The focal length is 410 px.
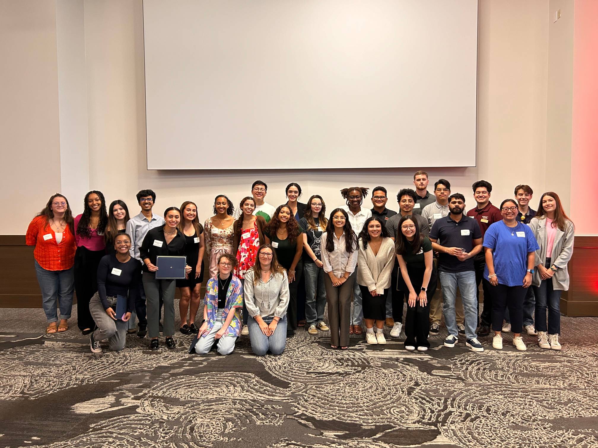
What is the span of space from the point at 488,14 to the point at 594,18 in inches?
53.1

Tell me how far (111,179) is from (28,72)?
1.85 m

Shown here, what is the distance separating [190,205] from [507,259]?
3178 mm

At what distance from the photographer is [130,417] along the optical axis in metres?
2.70

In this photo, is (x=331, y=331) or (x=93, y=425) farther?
(x=331, y=331)

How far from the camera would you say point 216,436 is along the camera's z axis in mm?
2480

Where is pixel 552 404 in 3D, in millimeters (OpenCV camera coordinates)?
(1762, 1259, 2855)

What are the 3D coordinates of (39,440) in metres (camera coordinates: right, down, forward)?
(-1.56, 1.30, 2.47)

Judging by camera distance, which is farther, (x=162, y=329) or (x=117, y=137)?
(x=117, y=137)

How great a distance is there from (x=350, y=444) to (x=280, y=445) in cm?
41

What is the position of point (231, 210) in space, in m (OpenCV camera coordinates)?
(-0.75, -0.15, 4.55)

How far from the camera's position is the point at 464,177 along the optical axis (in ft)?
20.4

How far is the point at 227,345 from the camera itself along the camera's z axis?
3814 mm

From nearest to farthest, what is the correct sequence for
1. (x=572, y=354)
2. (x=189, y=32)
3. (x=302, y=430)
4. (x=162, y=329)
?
1. (x=302, y=430)
2. (x=572, y=354)
3. (x=162, y=329)
4. (x=189, y=32)

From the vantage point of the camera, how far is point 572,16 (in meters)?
5.44

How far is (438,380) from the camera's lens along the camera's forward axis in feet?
10.7

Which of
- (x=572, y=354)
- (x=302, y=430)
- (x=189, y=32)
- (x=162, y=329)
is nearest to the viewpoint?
(x=302, y=430)

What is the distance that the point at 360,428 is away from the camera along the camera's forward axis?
255 cm

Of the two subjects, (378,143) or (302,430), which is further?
(378,143)

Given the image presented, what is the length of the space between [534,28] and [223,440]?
681cm

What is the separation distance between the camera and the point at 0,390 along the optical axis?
314 centimetres

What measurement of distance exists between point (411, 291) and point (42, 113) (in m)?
5.66

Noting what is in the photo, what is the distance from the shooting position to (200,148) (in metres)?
6.24
